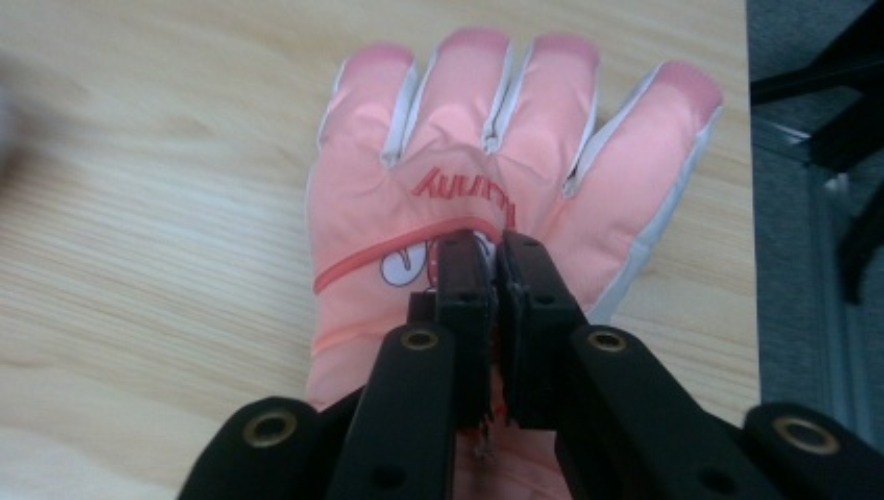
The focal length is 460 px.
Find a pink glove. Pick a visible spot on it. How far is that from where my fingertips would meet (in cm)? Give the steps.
Where the fingertips would meet: pixel (477, 276), depth ≈ 11.2 cm
Pink glove: pixel (461, 151), depth ≈ 14.7 cm
Forward = object depth - fingertip depth = 14.7 - 11.2 = 3.5 cm
Right of the fingertips ≈ -0.2 cm
Down from the fingertips ≈ -3.8 cm
Straight-line distance = sqrt(forward^2 + right^2 + down^2) = sqrt(3.5^2 + (-0.2)^2 + (-3.8)^2) = 5.2 cm
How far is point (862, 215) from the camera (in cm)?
87.3
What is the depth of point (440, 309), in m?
0.079
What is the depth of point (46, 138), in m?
0.161
